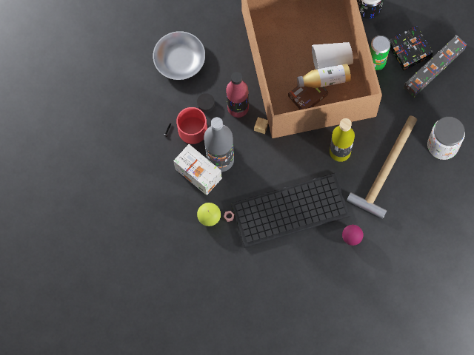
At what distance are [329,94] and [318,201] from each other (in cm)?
32.2

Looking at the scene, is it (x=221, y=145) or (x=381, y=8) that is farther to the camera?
(x=381, y=8)

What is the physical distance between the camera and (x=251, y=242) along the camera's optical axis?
328.6cm

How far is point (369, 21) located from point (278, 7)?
0.865 ft

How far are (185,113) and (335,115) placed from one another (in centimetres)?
41.5

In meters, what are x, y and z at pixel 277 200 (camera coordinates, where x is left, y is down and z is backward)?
(-0.111, 0.064, -3.316)

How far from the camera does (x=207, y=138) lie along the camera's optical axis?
3175mm

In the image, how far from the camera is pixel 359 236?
3.248 m

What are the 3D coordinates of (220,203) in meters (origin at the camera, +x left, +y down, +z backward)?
(0.046, 0.072, -3.334)

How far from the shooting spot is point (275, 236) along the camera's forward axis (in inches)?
129.50

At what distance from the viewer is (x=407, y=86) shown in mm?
3389

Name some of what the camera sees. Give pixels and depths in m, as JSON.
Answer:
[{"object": "bowl", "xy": [178, 55], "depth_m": 3.461}]

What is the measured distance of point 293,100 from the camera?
3.396m

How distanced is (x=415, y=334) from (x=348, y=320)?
18.2cm

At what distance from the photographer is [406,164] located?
335.7cm

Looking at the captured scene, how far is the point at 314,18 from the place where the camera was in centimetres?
348.8

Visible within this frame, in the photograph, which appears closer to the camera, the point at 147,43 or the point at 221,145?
the point at 221,145
